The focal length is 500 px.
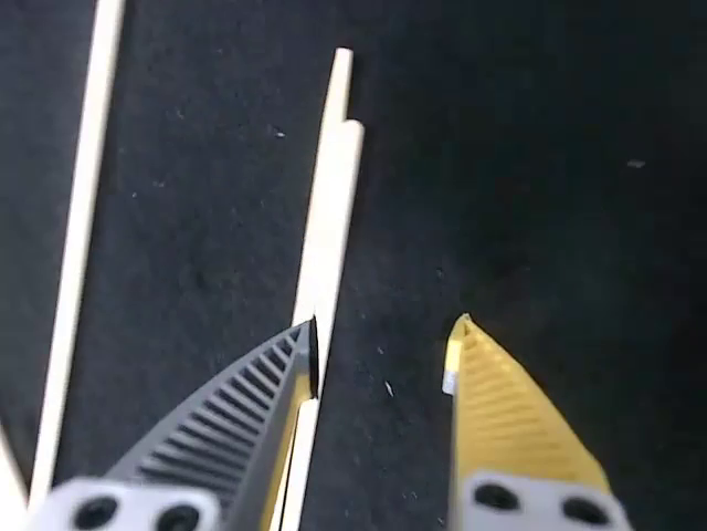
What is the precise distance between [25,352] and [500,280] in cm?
16.3

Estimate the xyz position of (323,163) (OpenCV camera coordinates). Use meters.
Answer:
(-0.009, -0.031, 0.147)

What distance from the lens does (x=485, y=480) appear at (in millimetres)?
78

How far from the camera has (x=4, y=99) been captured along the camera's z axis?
0.145m

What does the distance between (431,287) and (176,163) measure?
87 mm

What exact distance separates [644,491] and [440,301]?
0.105 metres

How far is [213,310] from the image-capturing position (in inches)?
6.50

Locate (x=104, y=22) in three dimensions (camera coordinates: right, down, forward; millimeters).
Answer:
(-69, -68, 138)

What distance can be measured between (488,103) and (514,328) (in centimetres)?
6.9

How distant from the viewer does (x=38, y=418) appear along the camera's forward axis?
18.5cm

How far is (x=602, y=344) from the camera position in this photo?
15.9cm

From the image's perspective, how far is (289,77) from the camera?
141 mm

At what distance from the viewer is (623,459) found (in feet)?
0.570

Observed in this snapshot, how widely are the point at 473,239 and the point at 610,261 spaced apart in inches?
1.63

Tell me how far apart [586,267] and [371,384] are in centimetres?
7.7

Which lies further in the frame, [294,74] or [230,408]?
[294,74]

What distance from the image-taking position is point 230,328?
166mm

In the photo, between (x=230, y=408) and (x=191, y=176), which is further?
(x=191, y=176)

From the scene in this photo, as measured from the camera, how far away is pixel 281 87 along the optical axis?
5.60 inches

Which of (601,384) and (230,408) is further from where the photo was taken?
(601,384)

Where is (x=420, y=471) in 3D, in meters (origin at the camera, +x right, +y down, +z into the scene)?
(0.024, 0.073, 0.180)
